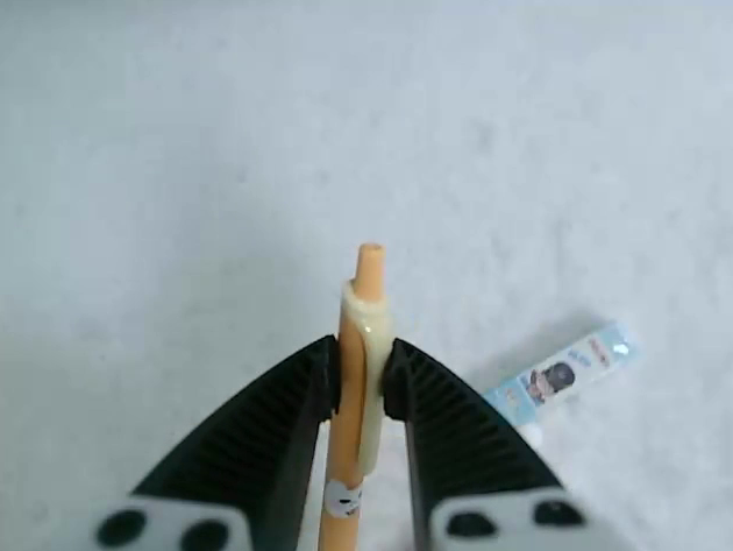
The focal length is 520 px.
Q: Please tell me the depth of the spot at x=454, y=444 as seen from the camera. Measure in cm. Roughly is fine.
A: approx. 10 centimeters
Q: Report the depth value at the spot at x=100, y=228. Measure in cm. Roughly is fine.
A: approx. 29 centimeters
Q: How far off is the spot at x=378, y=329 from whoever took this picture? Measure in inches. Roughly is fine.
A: approx. 5 inches
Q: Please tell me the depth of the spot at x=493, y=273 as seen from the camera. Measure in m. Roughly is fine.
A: approx. 0.23 meters
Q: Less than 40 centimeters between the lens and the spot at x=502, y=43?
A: yes
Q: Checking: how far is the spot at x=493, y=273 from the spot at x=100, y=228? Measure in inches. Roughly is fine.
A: approx. 8 inches
